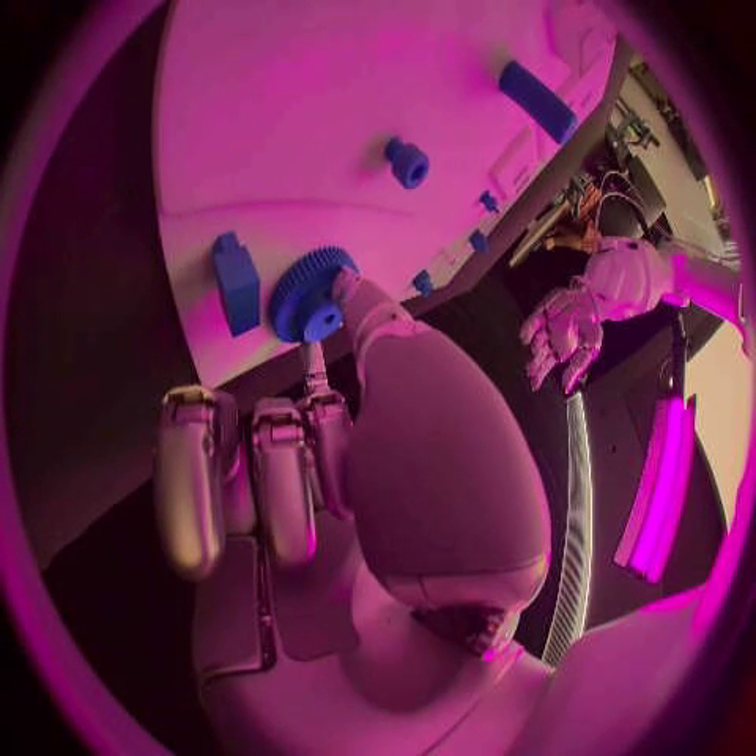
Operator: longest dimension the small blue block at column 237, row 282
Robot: Roughly 1.2 inches.
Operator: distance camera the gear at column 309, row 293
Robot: Maybe 4.3 inches.
